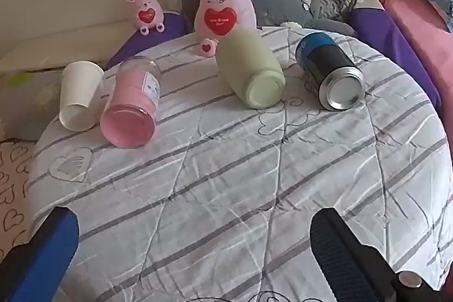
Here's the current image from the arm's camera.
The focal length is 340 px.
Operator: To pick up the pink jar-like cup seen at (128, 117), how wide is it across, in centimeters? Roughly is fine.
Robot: About 6 cm.
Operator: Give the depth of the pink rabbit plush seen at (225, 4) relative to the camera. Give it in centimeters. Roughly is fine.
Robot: About 56 cm.
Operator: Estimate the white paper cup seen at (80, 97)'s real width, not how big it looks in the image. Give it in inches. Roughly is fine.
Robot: About 2 in.
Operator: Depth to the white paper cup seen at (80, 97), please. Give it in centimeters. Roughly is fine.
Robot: About 45 cm.
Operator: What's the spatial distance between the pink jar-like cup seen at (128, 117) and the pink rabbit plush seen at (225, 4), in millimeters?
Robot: About 290 mm.
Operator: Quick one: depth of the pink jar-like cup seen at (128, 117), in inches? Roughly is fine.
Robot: About 16 in.
